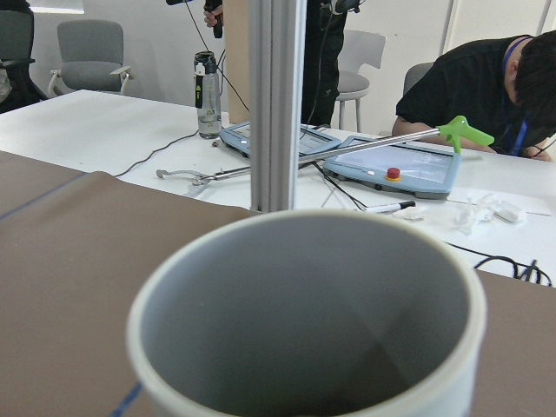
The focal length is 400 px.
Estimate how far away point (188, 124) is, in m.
1.289
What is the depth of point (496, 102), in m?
1.111
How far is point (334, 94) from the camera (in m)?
1.558
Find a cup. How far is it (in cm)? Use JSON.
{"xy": [298, 312], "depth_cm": 13.7}
